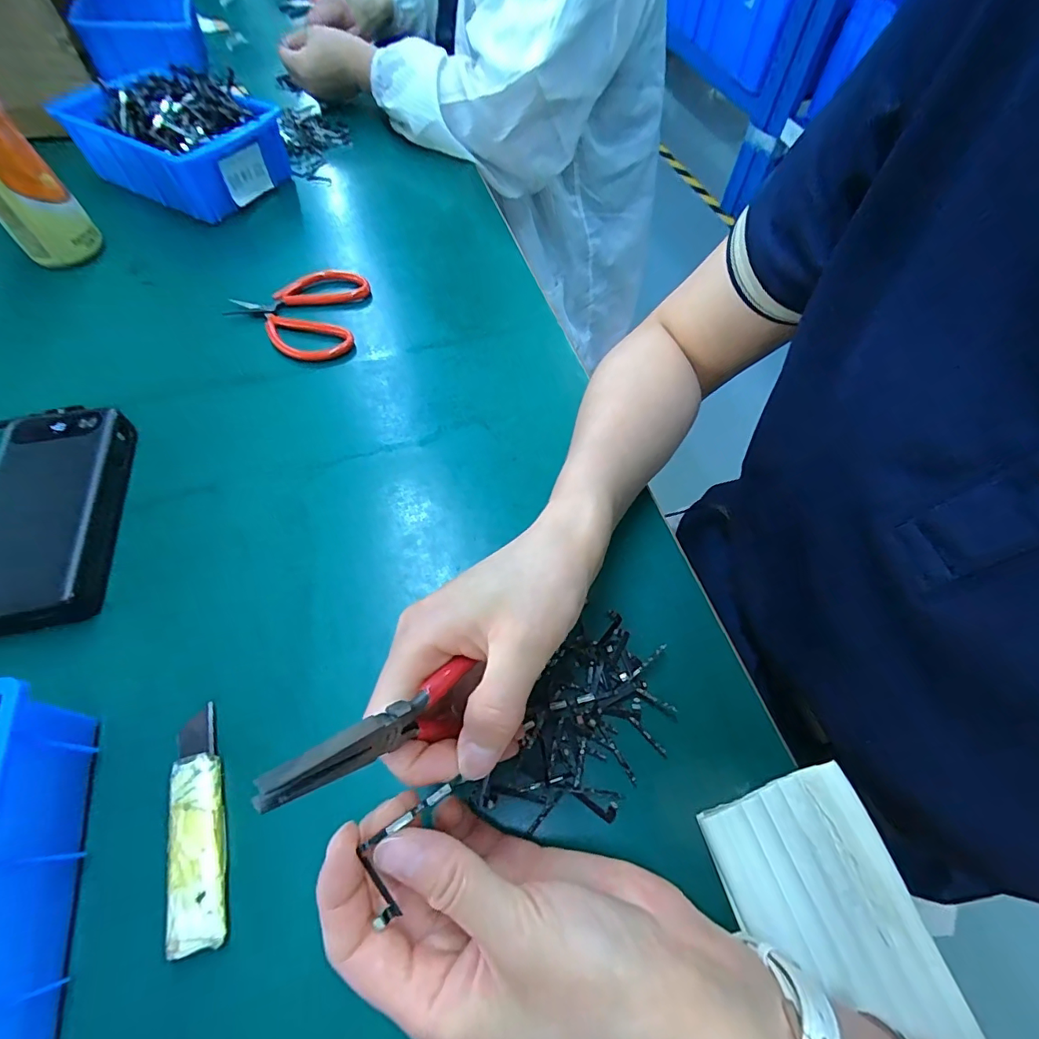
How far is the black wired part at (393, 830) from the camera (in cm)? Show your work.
Edge pixels: (457, 776), (381, 930)
Real size ≈ 6.1 cm
Size in pixels = √((457 - 381)² + (930 - 776)²) = 172 px
Focal length ≈ 490 px
Distance = focal length · real size / size in pixels = 490 · 6.1 / 172 = 17.4 cm
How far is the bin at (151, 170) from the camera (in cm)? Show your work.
Edge pixels: (50, 115), (280, 132)
Real size ≈ 24.6 cm
Size in pixels = √((280 - 50)² + (132 - 115)²) = 231 px
Distance = focal length · real size / size in pixels = 490 · 24.6 / 231 = 52.2 cm
